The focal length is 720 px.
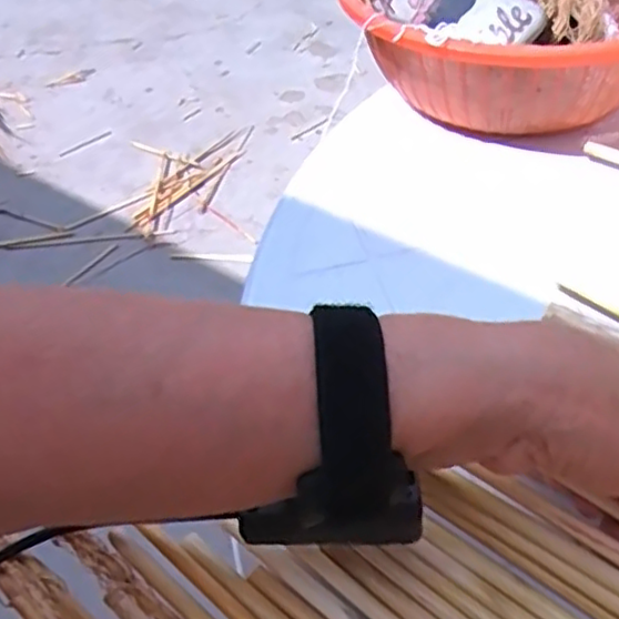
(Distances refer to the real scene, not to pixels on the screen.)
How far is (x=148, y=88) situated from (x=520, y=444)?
5.663 ft

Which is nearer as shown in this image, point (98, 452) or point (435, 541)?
point (98, 452)

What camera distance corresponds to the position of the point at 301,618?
0.970ft

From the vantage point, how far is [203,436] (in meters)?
0.21

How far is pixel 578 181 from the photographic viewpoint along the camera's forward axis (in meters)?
0.53

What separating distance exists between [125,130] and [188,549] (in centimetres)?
161.2

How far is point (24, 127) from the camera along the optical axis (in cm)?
189.9

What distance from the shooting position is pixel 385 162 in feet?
1.93

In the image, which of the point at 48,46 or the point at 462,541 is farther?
the point at 48,46

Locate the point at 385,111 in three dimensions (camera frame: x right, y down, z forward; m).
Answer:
(0.062, -0.162, 0.578)

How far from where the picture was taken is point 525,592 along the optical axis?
0.29m

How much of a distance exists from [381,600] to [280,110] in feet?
5.30

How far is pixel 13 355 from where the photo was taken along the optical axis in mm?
206

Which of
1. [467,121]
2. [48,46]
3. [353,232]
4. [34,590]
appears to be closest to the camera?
[34,590]

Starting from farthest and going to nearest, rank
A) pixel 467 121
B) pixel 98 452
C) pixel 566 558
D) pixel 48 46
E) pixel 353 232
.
1. pixel 48 46
2. pixel 467 121
3. pixel 353 232
4. pixel 566 558
5. pixel 98 452

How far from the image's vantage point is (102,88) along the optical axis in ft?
6.35

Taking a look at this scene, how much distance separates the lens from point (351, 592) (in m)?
0.30

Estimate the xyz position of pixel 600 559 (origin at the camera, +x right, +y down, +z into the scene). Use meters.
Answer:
(0.113, 0.097, 0.281)

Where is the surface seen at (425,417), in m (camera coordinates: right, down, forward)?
(0.035, 0.033, 0.221)

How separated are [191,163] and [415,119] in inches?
45.29

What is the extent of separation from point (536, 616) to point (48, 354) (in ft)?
0.69

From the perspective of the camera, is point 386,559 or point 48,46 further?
point 48,46

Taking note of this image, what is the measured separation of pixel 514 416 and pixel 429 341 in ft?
0.12
